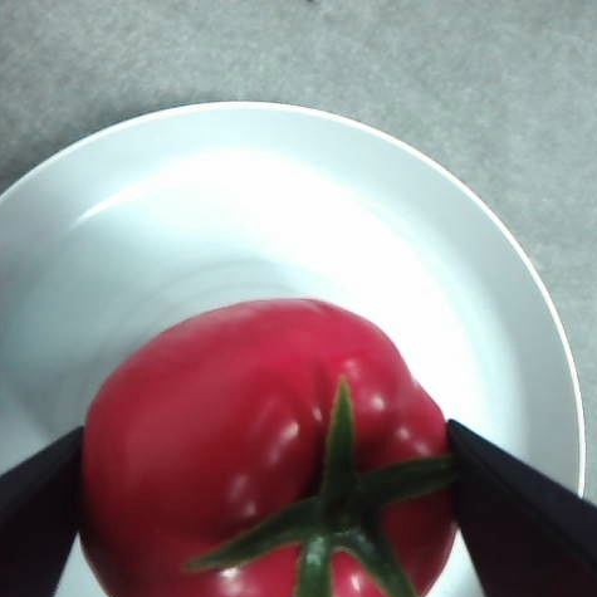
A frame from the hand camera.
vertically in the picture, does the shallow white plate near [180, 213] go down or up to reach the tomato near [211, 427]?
down
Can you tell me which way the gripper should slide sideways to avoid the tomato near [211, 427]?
right
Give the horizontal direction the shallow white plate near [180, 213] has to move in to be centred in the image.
right
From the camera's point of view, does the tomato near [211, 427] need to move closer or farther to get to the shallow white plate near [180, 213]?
farther
